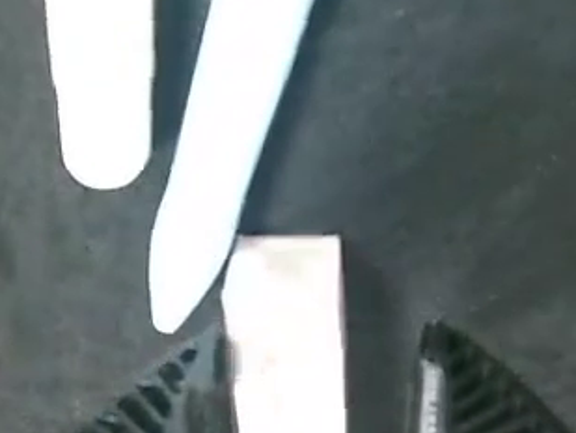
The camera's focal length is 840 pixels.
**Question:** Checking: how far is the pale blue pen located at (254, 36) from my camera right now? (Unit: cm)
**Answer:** 10.4 cm

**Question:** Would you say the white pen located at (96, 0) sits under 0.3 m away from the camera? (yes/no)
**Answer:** yes

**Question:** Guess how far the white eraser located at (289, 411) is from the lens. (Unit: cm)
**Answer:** 12.9 cm

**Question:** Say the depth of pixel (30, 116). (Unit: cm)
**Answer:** 12.1 cm

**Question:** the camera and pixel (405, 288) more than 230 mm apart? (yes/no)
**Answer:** no

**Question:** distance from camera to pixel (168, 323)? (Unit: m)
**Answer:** 0.133 m

